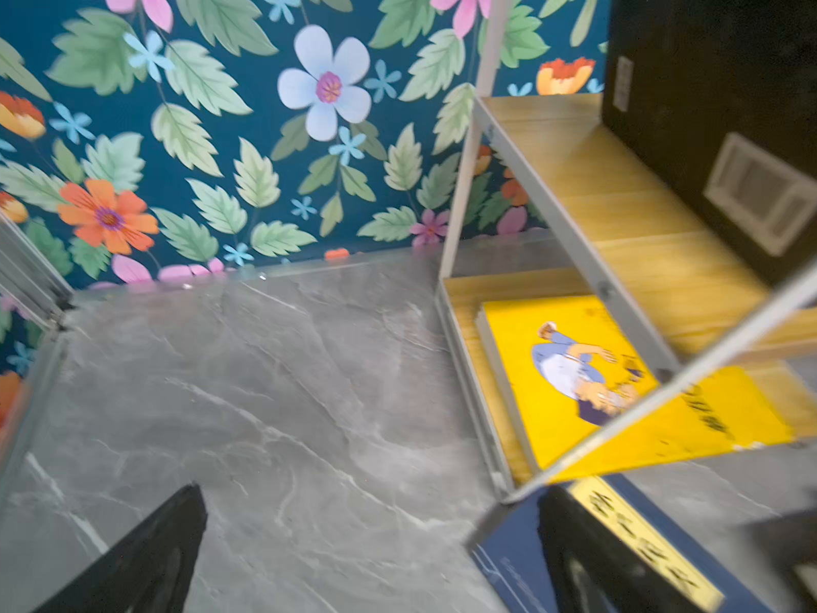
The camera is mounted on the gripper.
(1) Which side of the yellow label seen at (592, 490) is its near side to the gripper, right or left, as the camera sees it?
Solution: left
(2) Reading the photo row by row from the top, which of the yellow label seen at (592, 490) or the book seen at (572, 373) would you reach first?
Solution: the book
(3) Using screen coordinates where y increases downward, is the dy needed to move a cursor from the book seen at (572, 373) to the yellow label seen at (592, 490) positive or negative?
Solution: positive
